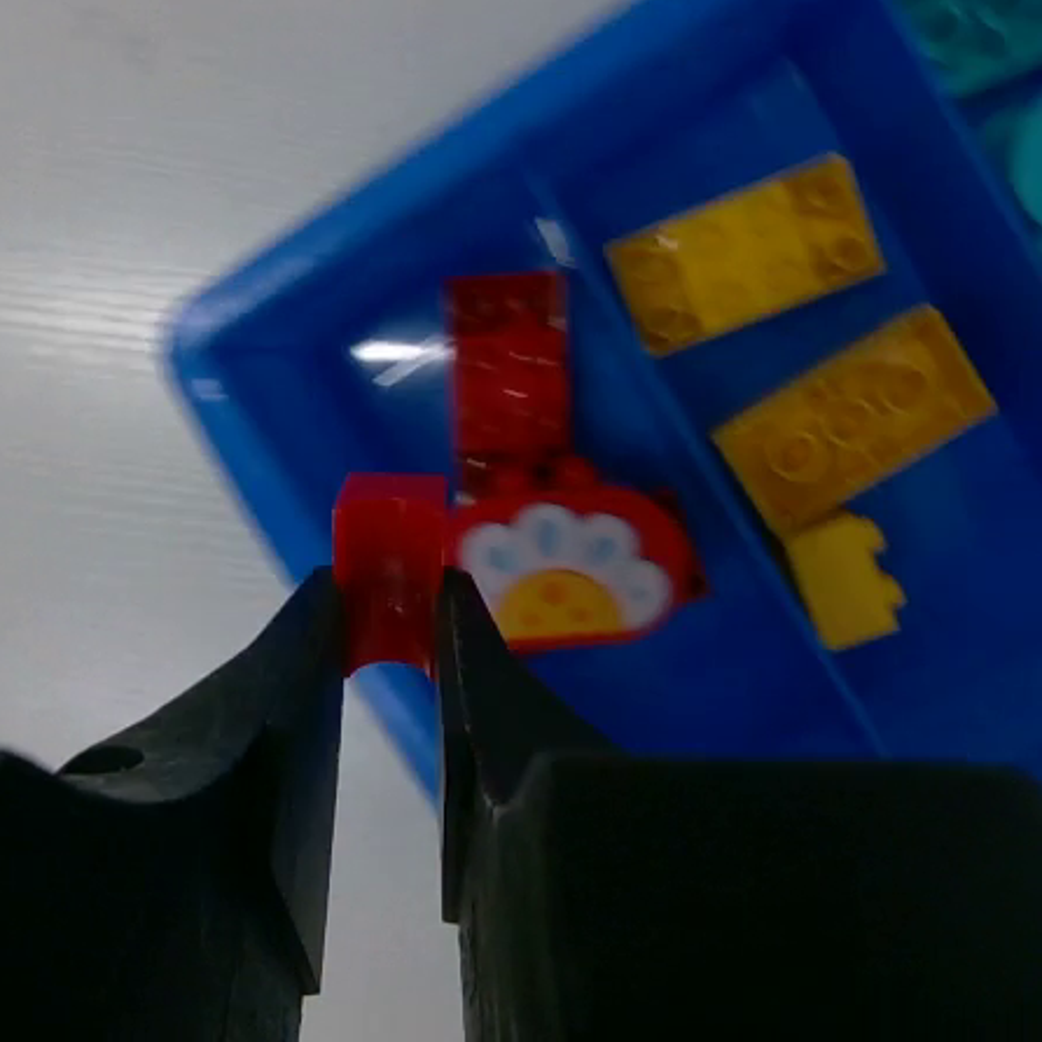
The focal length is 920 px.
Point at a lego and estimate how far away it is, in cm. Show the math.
Position in the image: (783, 241)
Edge pixels: (626, 301), (866, 210)
Apparent span = sqrt((866 - 626)**2 + (301 - 210)**2) = 257 px
Physical span ~ 6.7 cm
Depth = focal length * physical span / apparent span = 920 * 6.7 / 257 = 24.0 cm
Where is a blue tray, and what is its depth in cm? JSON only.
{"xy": [772, 59], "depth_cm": 25.2}
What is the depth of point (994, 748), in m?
0.24
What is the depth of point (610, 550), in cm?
23.9
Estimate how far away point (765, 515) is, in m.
0.26
